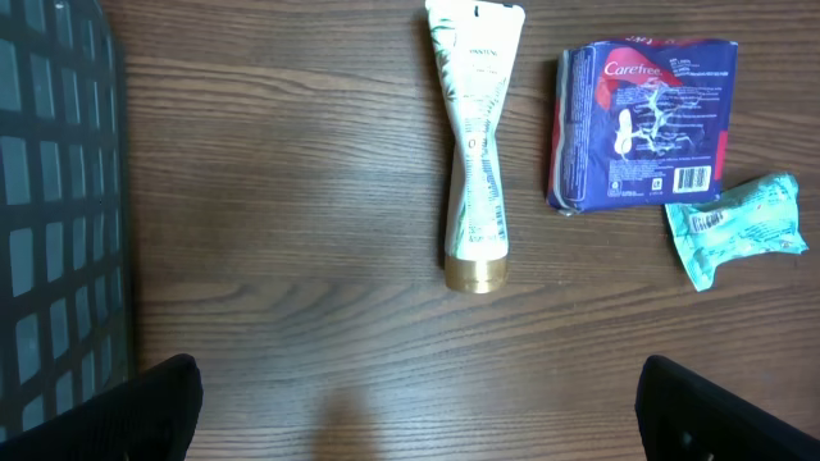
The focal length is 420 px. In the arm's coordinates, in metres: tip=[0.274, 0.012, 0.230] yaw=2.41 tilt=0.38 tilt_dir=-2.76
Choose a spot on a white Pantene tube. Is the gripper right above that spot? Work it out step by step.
White Pantene tube: at (474, 26)
Going straight down, the gripper lands at: (356, 240)
Gap right in the image ≈ 0.079 m
Gap up in the image ≈ 0.154 m
Image right, in the arm's axes = (cos(yaw), sin(yaw)) = (cos(2.41), sin(2.41)) = (-0.744, 0.668)
Image up, in the arm's axes = (-sin(yaw), cos(yaw)) = (-0.668, -0.744)
Move = gap right × image right + gap up × image up = 0.079 × (-0.744, 0.668) + 0.154 × (-0.668, -0.744) = (-0.162, -0.062) m
Goal = tip + move = (0.274, 0.012) + (-0.162, -0.062) = (0.112, -0.050) m
Length of the move = √((-0.162)² + (-0.062)²) = 0.173 m
Lined up (within 0.02 m)? 0.173 ≥ 0.02, so no
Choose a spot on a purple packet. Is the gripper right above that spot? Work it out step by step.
Purple packet: at (645, 87)
Going straight down, the gripper lands at: (356, 240)
Gap right in the image ≈ 0.197 m
Gap up in the image ≈ 0.114 m
Image right, in the arm's axes = (cos(yaw), sin(yaw)) = (cos(2.41), sin(2.41)) = (-0.744, 0.668)
Image up, in the arm's axes = (-sin(yaw), cos(yaw)) = (-0.668, -0.744)
Move = gap right × image right + gap up × image up = 0.197 × (-0.744, 0.668) + 0.114 × (-0.668, -0.744) = (-0.223, 0.047) m
Goal = tip + move = (0.274, 0.012) + (-0.223, 0.047) = (0.051, 0.059) m
Length of the move = √((-0.223)² + 0.047²) = 0.228 m
Lined up (within 0.02 m)? 0.228 ≥ 0.02, so no
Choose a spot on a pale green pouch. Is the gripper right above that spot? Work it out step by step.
Pale green pouch: at (741, 226)
Going straight down, the gripper lands at: (356, 240)
Gap right in the image ≈ 0.329 m
Gap up in the image ≈ 0.013 m
Image right, in the arm's axes = (cos(yaw), sin(yaw)) = (cos(2.41), sin(2.41)) = (-0.744, 0.668)
Image up, in the arm's axes = (-sin(yaw), cos(yaw)) = (-0.668, -0.744)
Move = gap right × image right + gap up × image up = 0.329 × (-0.744, 0.668) + 0.013 × (-0.668, -0.744) = (-0.253, 0.210) m
Goal = tip + move = (0.274, 0.012) + (-0.253, 0.210) = (0.021, 0.222) m
Length of the move = √((-0.253)² + 0.210²) = 0.329 m
Lined up (within 0.02 m)? 0.329 ≥ 0.02, so no
